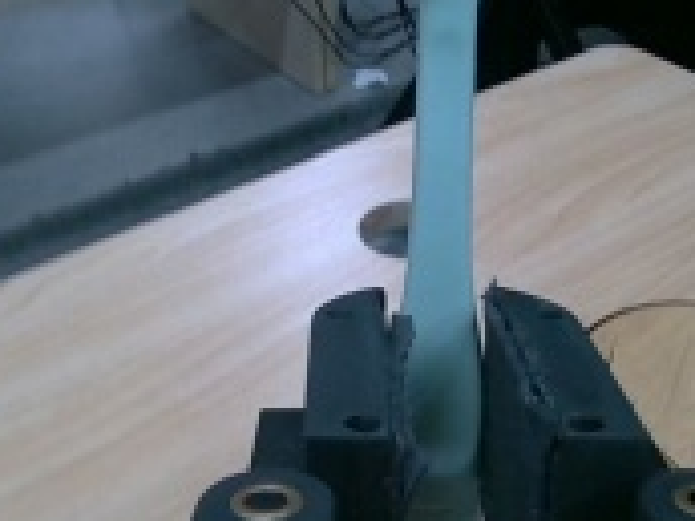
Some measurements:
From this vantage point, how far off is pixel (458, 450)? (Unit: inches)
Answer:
about 4 in
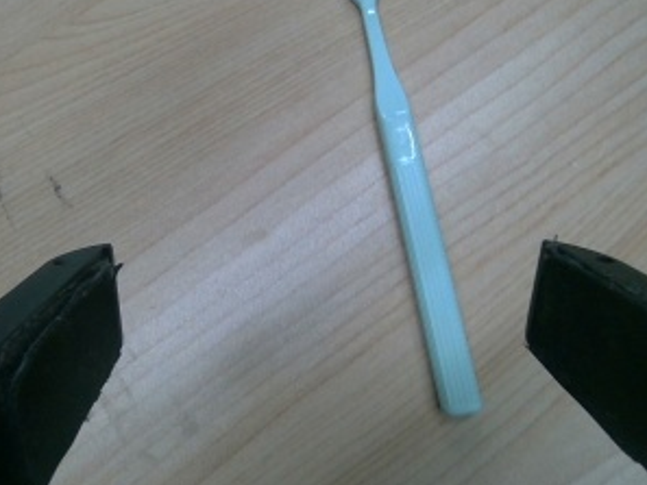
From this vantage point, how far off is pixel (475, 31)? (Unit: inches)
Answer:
about 8 in
